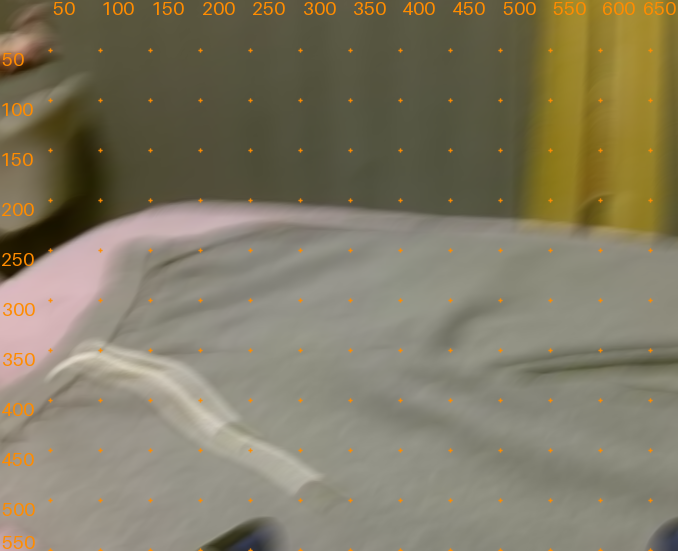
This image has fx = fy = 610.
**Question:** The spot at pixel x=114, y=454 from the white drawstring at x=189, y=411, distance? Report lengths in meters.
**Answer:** 0.058 m

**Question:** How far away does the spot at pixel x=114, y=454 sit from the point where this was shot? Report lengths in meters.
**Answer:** 0.332 m

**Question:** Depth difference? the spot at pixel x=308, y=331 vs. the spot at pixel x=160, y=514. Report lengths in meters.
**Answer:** 0.147 m

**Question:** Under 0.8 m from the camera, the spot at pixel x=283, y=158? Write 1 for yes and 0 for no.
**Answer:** 0

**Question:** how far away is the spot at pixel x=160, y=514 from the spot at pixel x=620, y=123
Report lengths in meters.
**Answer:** 1.088 m

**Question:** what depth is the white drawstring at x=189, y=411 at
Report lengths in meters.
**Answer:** 0.369 m

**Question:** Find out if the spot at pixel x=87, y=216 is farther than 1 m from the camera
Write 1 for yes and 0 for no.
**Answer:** 1

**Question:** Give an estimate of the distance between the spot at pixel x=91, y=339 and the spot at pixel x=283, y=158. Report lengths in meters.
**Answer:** 1.120 m

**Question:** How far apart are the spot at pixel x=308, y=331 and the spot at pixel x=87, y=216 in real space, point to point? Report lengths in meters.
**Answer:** 1.726 m

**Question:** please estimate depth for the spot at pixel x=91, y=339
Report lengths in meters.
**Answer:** 0.469 m

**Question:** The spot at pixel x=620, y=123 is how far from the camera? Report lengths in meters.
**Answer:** 1.068 m

